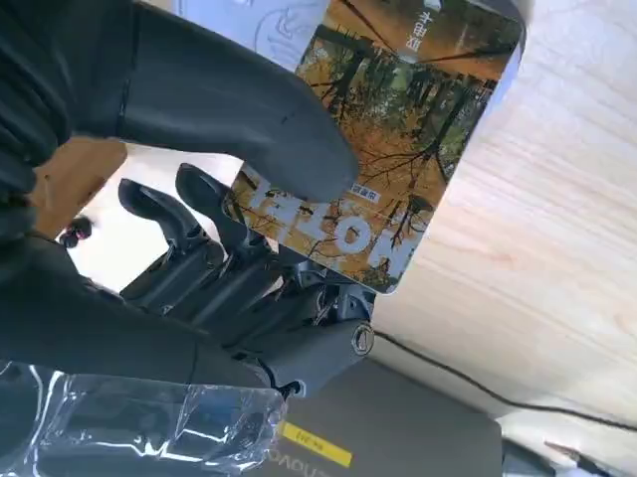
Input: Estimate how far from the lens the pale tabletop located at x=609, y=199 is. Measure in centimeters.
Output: about 17.8 centimeters
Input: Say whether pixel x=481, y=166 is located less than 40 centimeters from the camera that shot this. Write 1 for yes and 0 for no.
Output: 1
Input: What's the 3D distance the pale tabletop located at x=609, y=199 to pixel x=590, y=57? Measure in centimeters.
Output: about 6.9 centimeters
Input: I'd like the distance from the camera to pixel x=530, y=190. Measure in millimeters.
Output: about 192 millimeters
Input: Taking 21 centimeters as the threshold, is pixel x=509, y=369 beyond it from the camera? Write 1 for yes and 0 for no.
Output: 1
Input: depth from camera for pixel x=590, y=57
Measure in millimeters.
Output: about 138 millimeters
